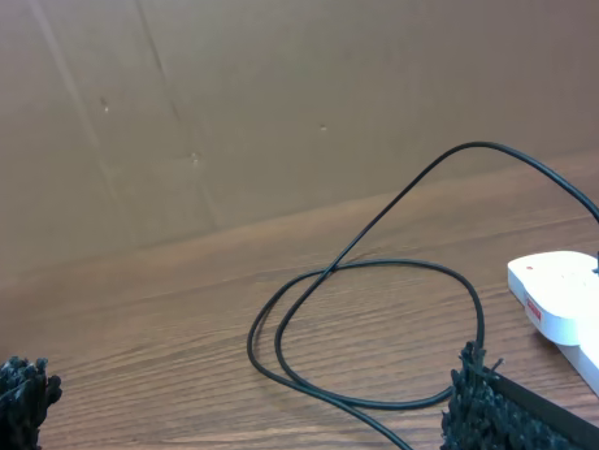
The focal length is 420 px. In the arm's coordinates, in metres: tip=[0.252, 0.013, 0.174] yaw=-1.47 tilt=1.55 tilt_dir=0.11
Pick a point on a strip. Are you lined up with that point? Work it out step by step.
Strip: at (593, 308)
Where the gripper would land if lowered vertically: below the picture
Gap right in the picture: about 0.179 m
Gap up in the picture: about 0.143 m
Picture right, in the arm's axes = (cos(yaw), sin(yaw)) = (cos(-1.47), sin(-1.47)) = (0.101, -0.995)
Picture up, in the arm's axes = (-sin(yaw), cos(yaw)) = (0.995, 0.101)
Move = gap right * picture right + gap up * picture up = 0.179 * (0.101, -0.995) + 0.143 * (0.995, 0.101) = (0.160, -0.164) m
New position = tip + move = (0.252, 0.013) + (0.160, -0.164) = (0.412, -0.151) m
Distance to move = sqrt(0.160^2 + (-0.164)^2) = 0.229 m
Lined up (within 0.02 m)? 0.229 >= 0.02, so no
